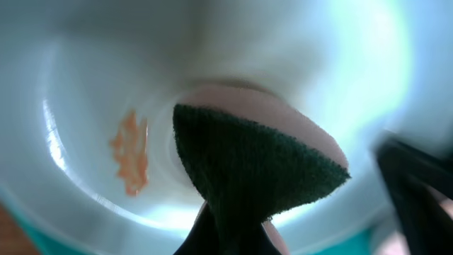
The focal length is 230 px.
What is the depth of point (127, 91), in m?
0.10
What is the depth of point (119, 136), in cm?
11.1
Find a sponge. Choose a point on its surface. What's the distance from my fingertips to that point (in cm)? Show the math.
Where the fingertips would meet: at (224, 209), depth ≈ 9.5 cm
Sponge: at (248, 166), depth ≈ 6.9 cm
Forward = object depth - fingertip depth = 6.9 - 9.5 = -2.6 cm
Right of the fingertips ≈ 0.7 cm
Down from the fingertips ≈ -2.2 cm
Total distance = √(forward² + right² + down²) = √((-2.6)² + 0.7² + (-2.2)²) = 3.5 cm
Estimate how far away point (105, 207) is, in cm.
14.3
